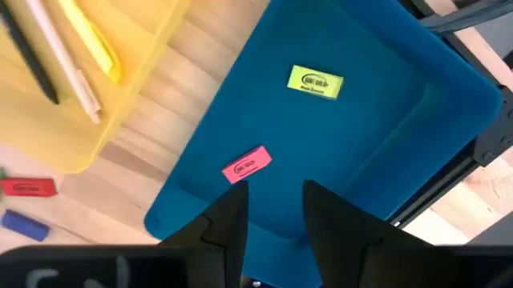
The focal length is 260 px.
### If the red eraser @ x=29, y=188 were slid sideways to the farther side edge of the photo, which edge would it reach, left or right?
Right.

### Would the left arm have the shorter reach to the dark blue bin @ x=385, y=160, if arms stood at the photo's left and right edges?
No.

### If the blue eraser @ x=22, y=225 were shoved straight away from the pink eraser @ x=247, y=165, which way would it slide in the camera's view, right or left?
Left.

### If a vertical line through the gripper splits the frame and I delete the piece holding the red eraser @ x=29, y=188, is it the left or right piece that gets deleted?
Left.

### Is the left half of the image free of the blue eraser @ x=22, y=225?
No.

